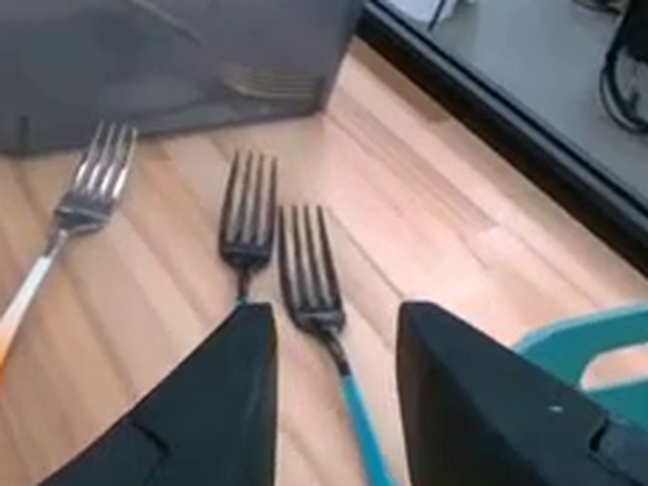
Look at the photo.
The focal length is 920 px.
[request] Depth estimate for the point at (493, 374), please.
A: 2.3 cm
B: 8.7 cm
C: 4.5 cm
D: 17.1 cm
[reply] B: 8.7 cm
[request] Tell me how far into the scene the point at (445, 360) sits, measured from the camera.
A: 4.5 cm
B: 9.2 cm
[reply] B: 9.2 cm
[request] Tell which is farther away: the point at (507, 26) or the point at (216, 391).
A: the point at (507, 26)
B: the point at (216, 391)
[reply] A: the point at (507, 26)
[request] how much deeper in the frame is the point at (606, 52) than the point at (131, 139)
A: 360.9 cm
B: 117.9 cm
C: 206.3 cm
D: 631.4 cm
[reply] C: 206.3 cm
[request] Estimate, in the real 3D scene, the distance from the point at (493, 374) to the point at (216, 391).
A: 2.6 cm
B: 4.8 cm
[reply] A: 2.6 cm
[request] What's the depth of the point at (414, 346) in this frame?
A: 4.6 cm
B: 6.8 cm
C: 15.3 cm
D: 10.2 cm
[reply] D: 10.2 cm
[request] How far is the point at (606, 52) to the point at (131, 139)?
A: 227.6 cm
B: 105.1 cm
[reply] A: 227.6 cm
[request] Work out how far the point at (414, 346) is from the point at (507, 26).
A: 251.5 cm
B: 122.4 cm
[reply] A: 251.5 cm
